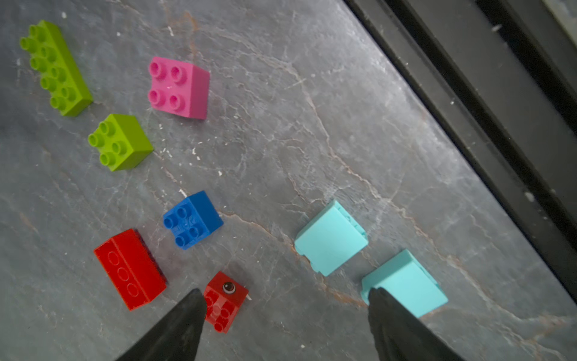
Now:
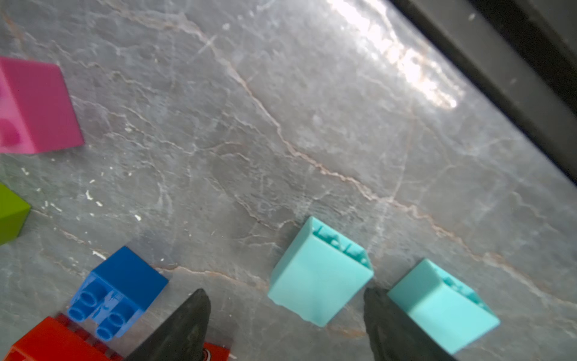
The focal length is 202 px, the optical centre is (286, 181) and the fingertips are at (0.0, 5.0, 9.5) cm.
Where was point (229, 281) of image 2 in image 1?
[266, 234]
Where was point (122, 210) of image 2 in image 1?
[212, 166]
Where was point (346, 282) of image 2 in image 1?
[349, 244]
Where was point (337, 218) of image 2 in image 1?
[351, 205]
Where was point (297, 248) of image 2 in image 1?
[322, 214]
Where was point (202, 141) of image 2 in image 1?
[278, 135]
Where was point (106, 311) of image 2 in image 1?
[188, 226]
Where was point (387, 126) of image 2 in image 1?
[394, 152]
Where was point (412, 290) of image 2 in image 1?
[392, 266]
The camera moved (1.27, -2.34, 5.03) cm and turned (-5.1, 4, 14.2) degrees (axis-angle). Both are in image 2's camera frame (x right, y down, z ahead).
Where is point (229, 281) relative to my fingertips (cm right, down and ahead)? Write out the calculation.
Same point in image 1: (266, 234)
Lens distortion: small
Without the rotation = (266, 234) rotated by (5.1, -4, -14.2) degrees = (264, 221)
Parallax in y = 221 - 281 = -60 px
Pixels from centre = 221 - 181 = 40 px
Depth = (focal length * move down - pixels from centre * move ahead) / parallax = (202 * (-2.34) - 40 * 5.03) / (-60) = (-472.68 - 201.2) / (-60) = -673.88 / (-60) = 11.2 cm
Right of the camera ~ -3.2 cm
Down from the camera ~ 5.2 cm
From the fingertips = (right, down, depth) - fingertips = (-3.2, 5.2, 11.2) - (0.0, 5.0, 9.5) = (-3.2, 0.2, 1.7) cm
Would the fingertips close on that exact spot? maybe
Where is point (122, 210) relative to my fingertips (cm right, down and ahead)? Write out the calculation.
Same point in image 1: (212, 166)
Lens distortion: small
Without the rotation = (212, 166) rotated by (5.1, -4, -14.2) degrees = (191, 168)
Parallax in x = 191 - 122 = 69 px
Pixels from centre = 191 - 286 = -95 px
Depth = (focal length * move right - pixels from centre * move ahead) / parallax = (202 * 1.27 - (-95) * 5.03) / 69 = (256.54 - (-477.85)) / 69 = 734.39 / 69 = 10.6 cm
Right of the camera = (x - centre x) * depth / focal length = (122 - 286) * 10.6 / 202 = -8.6 cm
Down from the camera = (y - centre y) * depth / focal length = (210 - 181) * 10.6 / 202 = 1.5 cm
From the fingertips = (right, down, depth) - fingertips = (-8.6, 1.5, 10.6) - (0.0, 5.0, 9.5) = (-8.6, -3.5, 1.1) cm
Would the fingertips close on that exact spot? no
